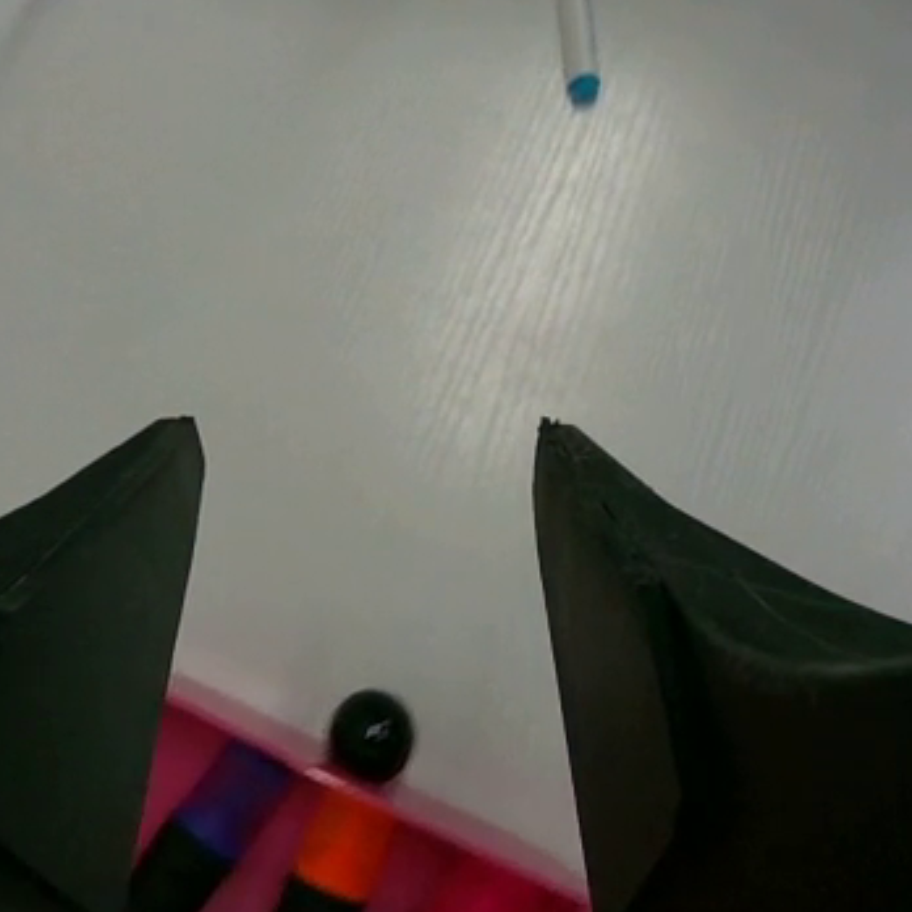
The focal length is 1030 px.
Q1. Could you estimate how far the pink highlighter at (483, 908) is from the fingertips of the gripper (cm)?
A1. It's 25.5 centimeters.

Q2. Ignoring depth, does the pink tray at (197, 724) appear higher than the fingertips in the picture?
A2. No.

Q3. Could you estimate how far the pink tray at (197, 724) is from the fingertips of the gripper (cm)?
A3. It's 25.8 centimeters.

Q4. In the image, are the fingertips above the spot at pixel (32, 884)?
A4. Yes.

